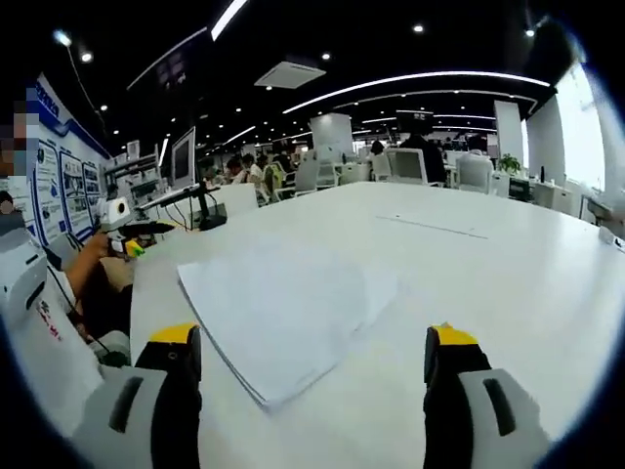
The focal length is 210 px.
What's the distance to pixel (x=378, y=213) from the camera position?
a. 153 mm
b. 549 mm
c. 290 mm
b.
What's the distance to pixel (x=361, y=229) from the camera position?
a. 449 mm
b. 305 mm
a.
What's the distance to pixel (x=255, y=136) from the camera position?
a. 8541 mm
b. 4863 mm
b.
